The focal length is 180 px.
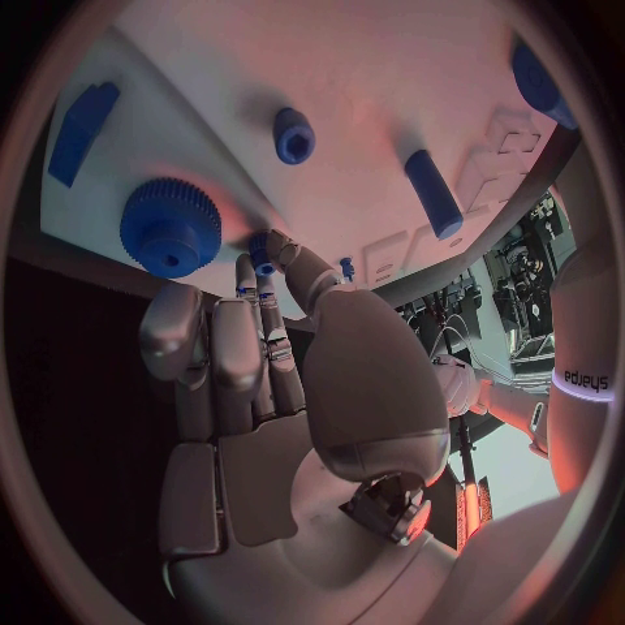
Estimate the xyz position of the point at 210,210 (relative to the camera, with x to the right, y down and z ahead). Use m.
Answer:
(-0.052, -0.044, 0.078)

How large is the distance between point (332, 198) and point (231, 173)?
5.8cm

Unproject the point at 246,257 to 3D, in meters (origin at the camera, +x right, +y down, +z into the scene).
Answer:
(-0.046, -0.034, 0.126)

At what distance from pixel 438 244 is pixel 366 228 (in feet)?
0.446

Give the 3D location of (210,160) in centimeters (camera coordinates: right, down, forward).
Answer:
(-4.5, -5.7, 6.2)

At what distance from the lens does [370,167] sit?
76 millimetres

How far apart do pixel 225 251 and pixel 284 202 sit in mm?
64

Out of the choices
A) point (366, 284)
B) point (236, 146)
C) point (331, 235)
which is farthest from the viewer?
point (366, 284)

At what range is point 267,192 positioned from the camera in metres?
0.076

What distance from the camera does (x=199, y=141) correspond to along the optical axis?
52 mm

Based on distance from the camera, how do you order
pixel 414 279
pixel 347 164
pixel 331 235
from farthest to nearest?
1. pixel 414 279
2. pixel 331 235
3. pixel 347 164

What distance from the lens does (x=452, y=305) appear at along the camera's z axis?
50.17 inches

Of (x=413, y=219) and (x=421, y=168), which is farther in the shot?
(x=413, y=219)

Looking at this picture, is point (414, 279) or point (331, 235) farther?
point (414, 279)

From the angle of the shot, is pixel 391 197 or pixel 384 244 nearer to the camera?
pixel 391 197

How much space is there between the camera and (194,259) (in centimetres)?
8.6

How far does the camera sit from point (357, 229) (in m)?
0.139

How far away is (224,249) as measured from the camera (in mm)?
120

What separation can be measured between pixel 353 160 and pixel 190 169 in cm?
7.8

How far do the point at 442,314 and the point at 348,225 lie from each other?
887 millimetres

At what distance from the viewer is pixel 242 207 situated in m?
0.094

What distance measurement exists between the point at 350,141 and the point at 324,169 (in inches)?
0.67

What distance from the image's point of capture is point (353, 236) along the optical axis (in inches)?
5.84
